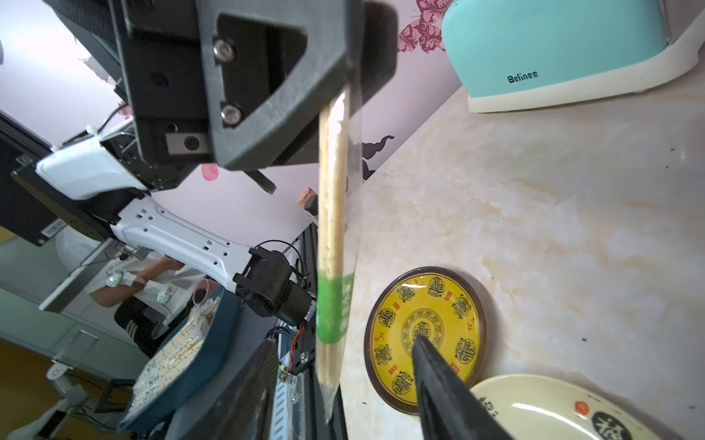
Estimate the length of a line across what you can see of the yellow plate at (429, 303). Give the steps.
Real size ≈ 15.0 cm
Edges: (365, 366), (481, 308)
Apparent size = √((481 − 365)² + (366 − 308)²) = 130 px
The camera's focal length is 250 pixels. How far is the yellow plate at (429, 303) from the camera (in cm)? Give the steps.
Depth = focal length × real size ÷ apparent size = 250 × 15.0 ÷ 130 = 28.8 cm
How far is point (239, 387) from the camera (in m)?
0.065
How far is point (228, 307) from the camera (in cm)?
66.9
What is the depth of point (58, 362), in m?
2.089
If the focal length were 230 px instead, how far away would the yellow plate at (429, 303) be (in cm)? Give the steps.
Depth = focal length × real size ÷ apparent size = 230 × 15.0 ÷ 130 = 26.5 cm
